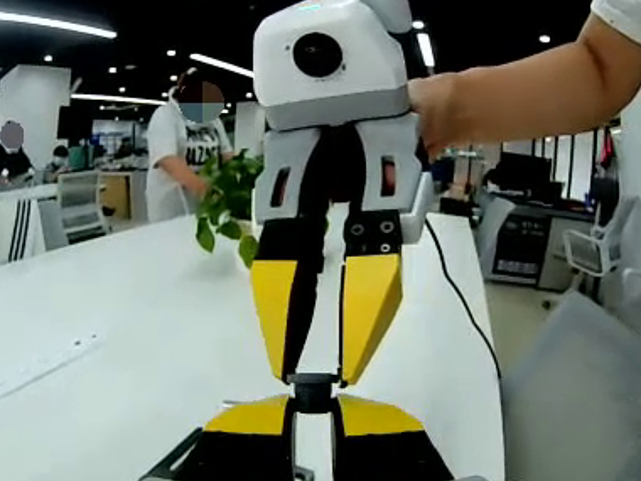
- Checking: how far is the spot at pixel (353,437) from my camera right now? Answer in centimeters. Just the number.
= 8.2
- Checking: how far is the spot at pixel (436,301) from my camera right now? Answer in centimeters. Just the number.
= 73.3
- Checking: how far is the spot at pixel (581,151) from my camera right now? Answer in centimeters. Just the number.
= 415.8
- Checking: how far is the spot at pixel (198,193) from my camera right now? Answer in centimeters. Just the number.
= 150.4
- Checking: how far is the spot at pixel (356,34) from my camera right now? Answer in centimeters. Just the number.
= 14.2
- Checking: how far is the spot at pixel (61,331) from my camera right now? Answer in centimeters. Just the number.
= 48.5
